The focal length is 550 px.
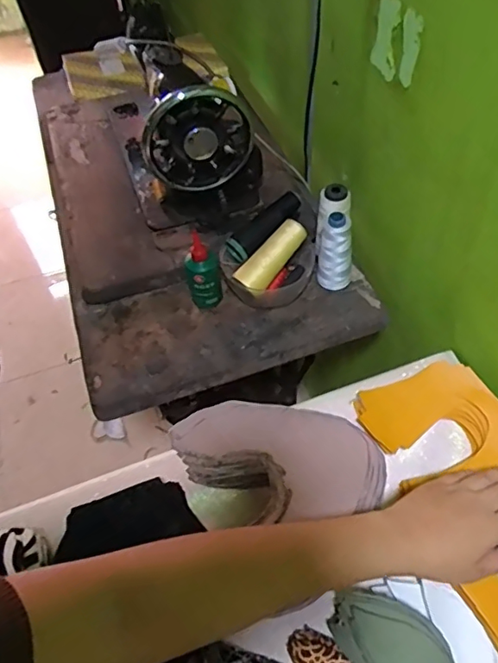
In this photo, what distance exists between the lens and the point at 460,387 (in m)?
0.58

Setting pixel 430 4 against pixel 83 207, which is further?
pixel 83 207

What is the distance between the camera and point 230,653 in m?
0.47

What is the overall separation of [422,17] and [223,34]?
36.91 inches

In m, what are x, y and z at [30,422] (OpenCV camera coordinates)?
(-0.576, 0.241, 1.503)

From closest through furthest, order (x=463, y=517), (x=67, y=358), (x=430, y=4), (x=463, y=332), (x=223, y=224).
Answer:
(x=463, y=517)
(x=430, y=4)
(x=463, y=332)
(x=223, y=224)
(x=67, y=358)

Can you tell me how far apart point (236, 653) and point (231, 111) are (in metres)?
0.58

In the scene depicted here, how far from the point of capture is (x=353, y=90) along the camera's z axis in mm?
707

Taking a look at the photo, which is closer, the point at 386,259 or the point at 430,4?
the point at 430,4

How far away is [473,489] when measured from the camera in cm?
44.7

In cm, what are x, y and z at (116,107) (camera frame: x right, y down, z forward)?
(-24.4, -41.5, 101.2)

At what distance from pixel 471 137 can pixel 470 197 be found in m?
0.06

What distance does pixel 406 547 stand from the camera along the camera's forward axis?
1.314ft

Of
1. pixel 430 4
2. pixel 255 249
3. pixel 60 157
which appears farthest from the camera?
pixel 60 157

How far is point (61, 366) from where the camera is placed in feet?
5.02

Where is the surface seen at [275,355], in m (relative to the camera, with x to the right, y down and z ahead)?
(0.035, 0.030, 0.689)

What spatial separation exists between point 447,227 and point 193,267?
30.6 centimetres

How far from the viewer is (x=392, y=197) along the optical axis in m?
0.69

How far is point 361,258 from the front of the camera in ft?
2.71

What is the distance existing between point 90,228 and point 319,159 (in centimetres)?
36.3

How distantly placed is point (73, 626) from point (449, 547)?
0.26m

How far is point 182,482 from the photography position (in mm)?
569

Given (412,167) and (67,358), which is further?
(67,358)
